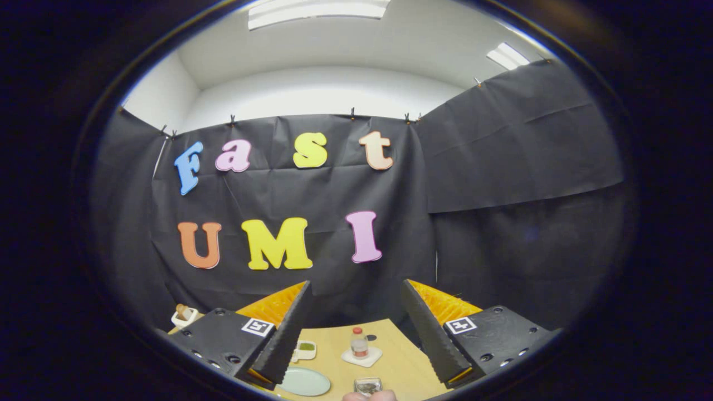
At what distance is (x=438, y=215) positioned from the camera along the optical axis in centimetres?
96.7

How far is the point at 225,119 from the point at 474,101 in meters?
1.63

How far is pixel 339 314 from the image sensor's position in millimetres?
780

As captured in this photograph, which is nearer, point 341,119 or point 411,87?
point 341,119

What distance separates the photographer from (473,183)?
744 millimetres

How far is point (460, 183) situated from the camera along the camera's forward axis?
82.3 centimetres

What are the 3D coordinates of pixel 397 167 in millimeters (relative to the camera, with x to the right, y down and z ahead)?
(220, -260, 1069)

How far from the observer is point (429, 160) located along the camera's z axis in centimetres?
104.8

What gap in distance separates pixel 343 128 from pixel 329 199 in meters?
0.56

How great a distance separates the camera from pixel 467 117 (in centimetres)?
73.6

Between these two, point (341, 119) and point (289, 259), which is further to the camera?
point (341, 119)

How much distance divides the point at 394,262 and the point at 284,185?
2.495ft

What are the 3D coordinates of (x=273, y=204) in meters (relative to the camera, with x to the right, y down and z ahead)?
(-0.453, -0.001, 0.849)

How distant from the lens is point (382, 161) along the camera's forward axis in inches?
42.30

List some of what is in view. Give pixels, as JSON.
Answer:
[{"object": "small wire cutlery holder", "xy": [367, 385]}, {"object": "small bottle", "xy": [359, 343]}, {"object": "worktop", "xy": [397, 362]}, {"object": "small white dish", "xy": [306, 350]}, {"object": "pale round plate", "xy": [303, 382]}]

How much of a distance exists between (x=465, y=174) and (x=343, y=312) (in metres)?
1.04

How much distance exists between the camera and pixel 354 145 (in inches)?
41.99

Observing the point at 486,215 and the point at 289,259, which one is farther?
the point at 289,259
